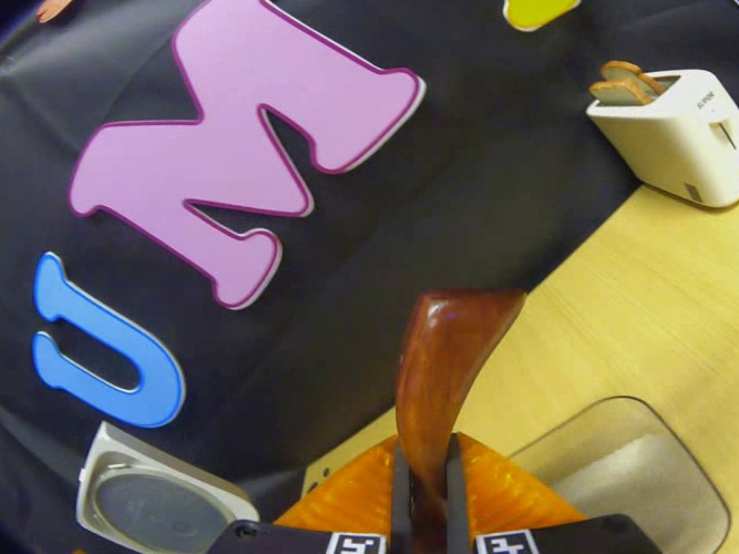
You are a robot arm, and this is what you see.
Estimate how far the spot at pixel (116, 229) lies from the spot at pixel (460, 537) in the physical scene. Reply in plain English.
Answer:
The distance of the spot at pixel (460, 537) from the spot at pixel (116, 229) is about 44.1 cm.
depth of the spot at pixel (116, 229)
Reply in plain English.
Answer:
The camera is separated from the spot at pixel (116, 229) by 33.5 cm.
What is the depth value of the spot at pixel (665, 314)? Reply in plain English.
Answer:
The depth of the spot at pixel (665, 314) is 25.6 cm.
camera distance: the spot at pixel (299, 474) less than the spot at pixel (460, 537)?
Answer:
No
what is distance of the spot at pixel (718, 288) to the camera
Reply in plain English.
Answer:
The spot at pixel (718, 288) lies at roughly 20.8 cm from the camera.
